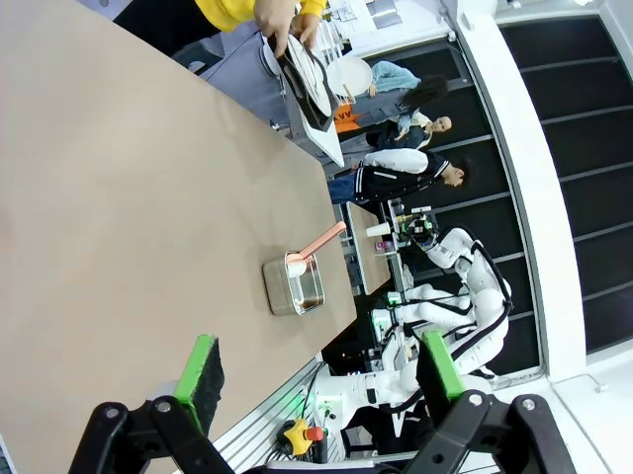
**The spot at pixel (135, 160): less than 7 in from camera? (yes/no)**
No.

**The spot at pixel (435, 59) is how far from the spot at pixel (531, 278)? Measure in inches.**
They're about 129.8 in apart.

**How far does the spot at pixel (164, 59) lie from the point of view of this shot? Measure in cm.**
Somewhere near 49.9 cm.

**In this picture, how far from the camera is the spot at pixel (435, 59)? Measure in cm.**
Close to 441.9 cm.

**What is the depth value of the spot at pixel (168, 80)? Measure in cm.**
It's about 50.2 cm away.

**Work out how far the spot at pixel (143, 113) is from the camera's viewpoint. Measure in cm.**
Maybe 43.8 cm.

